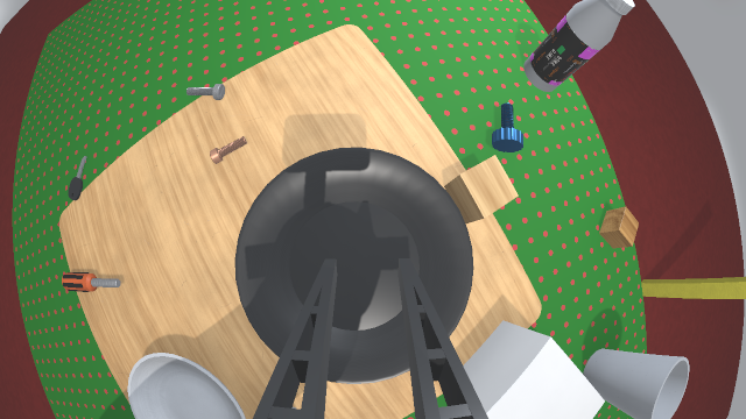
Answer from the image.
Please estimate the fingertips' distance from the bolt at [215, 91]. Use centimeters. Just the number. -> 21.7
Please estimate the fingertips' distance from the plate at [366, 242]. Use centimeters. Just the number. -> 11.3
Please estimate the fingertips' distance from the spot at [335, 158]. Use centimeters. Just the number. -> 12.4
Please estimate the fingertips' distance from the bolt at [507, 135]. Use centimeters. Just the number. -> 18.3
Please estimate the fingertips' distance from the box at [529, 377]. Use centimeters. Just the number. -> 14.3
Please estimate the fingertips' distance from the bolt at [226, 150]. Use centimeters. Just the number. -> 17.6
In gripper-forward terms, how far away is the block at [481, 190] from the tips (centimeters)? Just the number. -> 9.8
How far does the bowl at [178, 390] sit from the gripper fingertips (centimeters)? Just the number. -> 23.0
